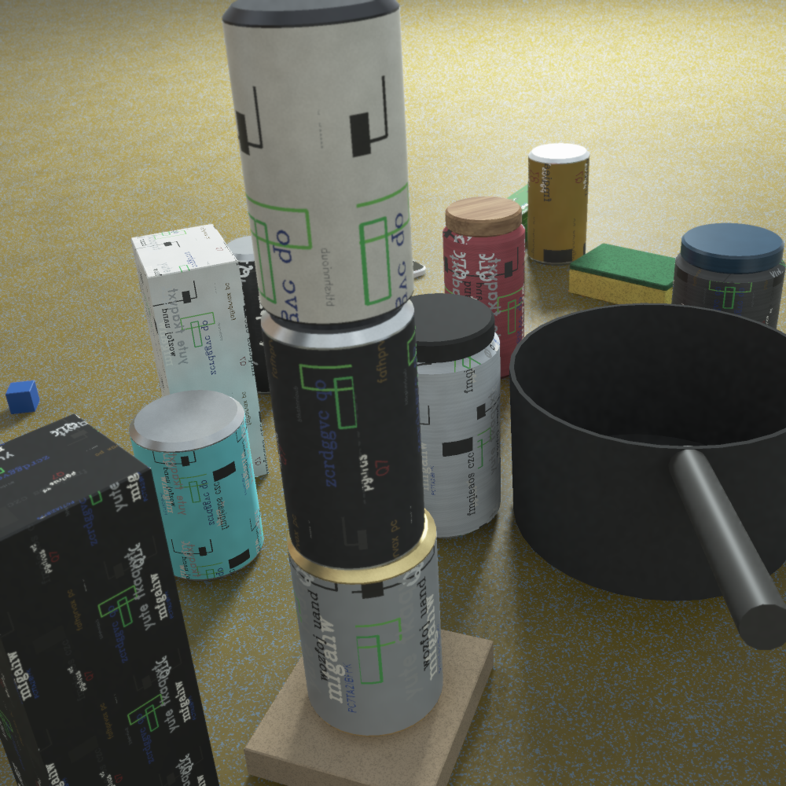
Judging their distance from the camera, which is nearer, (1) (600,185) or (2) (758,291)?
(2) (758,291)

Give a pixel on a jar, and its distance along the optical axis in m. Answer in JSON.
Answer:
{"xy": [458, 411], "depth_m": 0.622}

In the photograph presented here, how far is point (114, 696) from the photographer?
42.9cm

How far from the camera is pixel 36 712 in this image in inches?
15.84

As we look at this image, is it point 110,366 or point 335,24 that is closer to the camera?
point 335,24

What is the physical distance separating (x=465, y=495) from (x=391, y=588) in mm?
208

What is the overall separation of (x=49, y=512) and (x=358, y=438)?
0.127 metres

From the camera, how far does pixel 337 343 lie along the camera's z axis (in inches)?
15.35

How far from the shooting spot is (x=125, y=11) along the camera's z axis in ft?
10.415

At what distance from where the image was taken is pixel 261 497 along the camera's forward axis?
0.732 m

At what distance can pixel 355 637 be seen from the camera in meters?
0.466

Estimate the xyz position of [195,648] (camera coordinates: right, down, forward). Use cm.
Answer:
(-12.1, 15.7, 59.7)

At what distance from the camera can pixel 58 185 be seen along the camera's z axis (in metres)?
1.484

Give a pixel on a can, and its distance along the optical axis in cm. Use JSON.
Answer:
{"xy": [372, 639], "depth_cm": 46.7}

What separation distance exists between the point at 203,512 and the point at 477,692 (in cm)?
20.7

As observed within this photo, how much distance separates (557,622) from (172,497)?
25.3 centimetres

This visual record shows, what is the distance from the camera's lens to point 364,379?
39.8 centimetres

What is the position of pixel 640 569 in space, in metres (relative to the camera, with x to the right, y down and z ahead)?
(0.153, 0.109, 0.601)

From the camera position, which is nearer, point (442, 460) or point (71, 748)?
point (71, 748)
